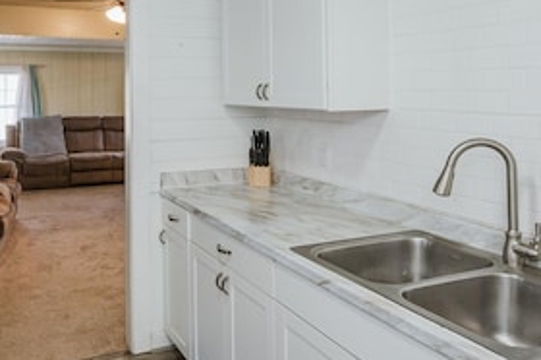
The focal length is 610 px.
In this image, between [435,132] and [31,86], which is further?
[31,86]

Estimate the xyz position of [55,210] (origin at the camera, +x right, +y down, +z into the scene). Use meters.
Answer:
(-2.55, 0.32, 7.48)

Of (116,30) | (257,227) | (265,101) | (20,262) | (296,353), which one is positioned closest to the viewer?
(296,353)

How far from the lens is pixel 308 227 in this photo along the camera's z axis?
2.48m

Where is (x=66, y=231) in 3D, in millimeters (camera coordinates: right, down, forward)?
(-2035, 483, 6347)

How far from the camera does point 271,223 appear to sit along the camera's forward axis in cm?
254

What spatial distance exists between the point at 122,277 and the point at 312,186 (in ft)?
7.15

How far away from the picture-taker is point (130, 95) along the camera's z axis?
3.31m

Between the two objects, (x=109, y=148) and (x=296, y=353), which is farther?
(x=109, y=148)

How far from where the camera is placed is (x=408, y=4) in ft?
8.17

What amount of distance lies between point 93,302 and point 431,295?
294 cm

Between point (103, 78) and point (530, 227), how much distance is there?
364 inches

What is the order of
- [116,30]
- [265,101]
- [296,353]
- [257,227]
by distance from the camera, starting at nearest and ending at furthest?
[296,353] < [257,227] < [265,101] < [116,30]

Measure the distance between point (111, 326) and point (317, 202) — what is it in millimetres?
1621

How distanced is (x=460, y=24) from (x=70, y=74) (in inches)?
351

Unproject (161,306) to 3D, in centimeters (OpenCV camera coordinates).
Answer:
(-60, 68, 352)

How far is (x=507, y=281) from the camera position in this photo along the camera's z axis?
75.3 inches

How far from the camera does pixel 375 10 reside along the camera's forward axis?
2567mm

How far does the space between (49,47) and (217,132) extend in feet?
23.7

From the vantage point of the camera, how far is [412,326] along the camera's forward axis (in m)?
1.50

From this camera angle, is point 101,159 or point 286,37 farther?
point 101,159

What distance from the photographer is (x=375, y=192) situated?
2.75 metres

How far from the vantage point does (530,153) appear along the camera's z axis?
6.55 feet
